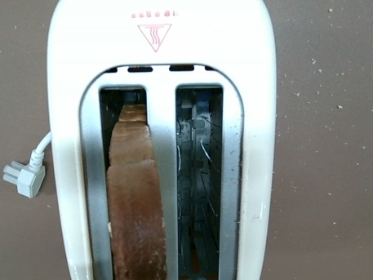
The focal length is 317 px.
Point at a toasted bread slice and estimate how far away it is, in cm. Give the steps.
Location: (136, 229)
Edge pixels: (109, 217), (162, 212)
Size in pixels = √((162 − 109)² + (217 − 212)²) = 53 px
Real size ≈ 1.9 cm
Distance from the camera = focal length × real size / size in pixels = 317 × 1.9 / 53 = 11.4 cm
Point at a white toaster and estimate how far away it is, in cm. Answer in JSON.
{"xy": [67, 106], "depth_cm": 16.8}
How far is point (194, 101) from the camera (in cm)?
18.6
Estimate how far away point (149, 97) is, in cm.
17.0
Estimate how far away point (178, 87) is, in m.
0.169
